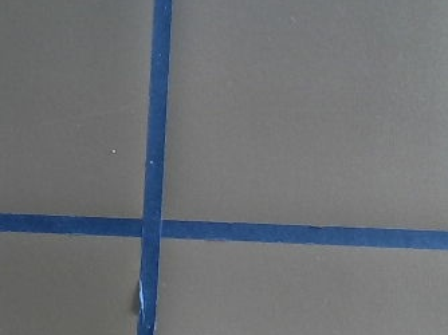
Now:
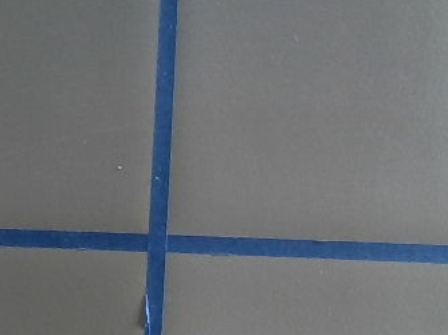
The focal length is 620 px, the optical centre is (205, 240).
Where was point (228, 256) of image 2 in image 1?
[223, 242]
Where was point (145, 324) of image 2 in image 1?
[139, 311]
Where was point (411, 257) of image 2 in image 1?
[409, 243]
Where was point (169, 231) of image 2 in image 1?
[164, 216]
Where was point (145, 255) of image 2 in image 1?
[139, 240]
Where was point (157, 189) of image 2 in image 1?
[151, 173]
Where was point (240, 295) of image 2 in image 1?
[236, 281]
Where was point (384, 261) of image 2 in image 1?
[381, 247]
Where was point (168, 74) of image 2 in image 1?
[163, 56]
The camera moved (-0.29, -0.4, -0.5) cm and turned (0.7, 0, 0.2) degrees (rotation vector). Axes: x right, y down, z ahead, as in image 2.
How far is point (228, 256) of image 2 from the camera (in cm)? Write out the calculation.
Match in image 1: (223, 242)
Lens distortion: small
Without the rotation = (223, 242) rotated by (-0.7, 0, -0.2) degrees = (223, 250)
Disparity in y = 250 - 256 = -6 px, too small to triangulate
Depth ≈ 34.2 cm
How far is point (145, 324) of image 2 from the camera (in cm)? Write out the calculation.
Match in image 1: (139, 311)
Lens distortion: small
Without the rotation = (139, 311) rotated by (-0.7, 0, -0.2) degrees = (139, 319)
Disparity in x = 139 - 145 = -6 px, too small to triangulate
Depth ≈ 34.1 cm
